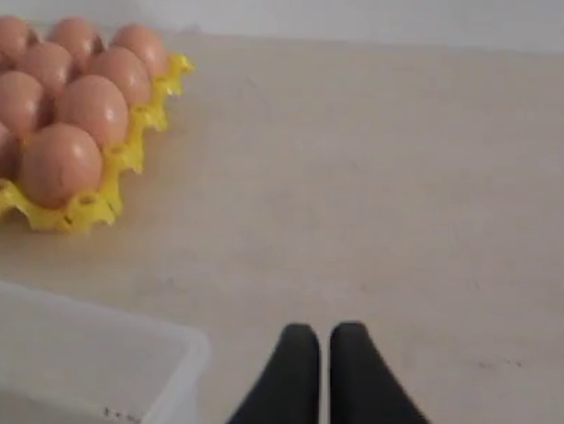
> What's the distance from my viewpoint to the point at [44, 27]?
Roughly 70.3cm.
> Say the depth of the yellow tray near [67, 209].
Roughly 40.8cm.
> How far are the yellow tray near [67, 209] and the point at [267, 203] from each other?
Straight line: 12.1cm.
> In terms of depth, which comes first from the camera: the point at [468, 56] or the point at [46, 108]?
The nearer one is the point at [46, 108].
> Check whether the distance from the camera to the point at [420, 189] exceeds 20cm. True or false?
True
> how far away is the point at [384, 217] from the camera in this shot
Somewhere near 44.1cm.
